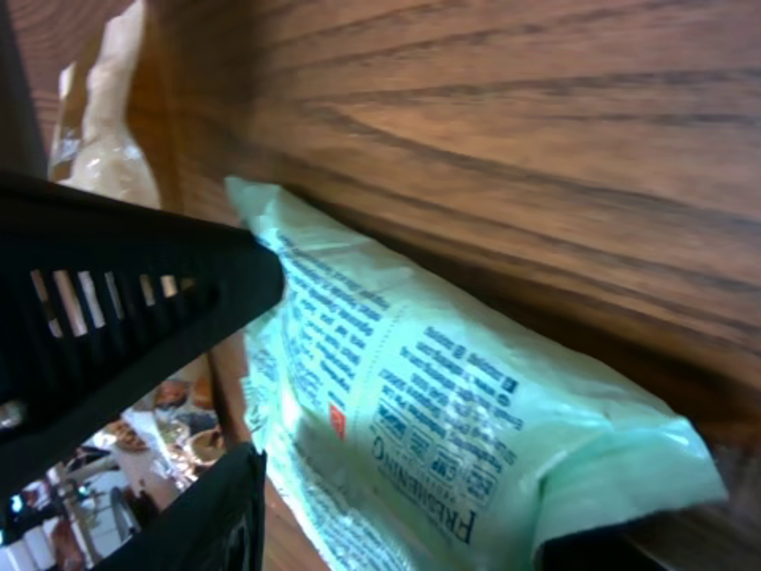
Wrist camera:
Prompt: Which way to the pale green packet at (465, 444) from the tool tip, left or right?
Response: right

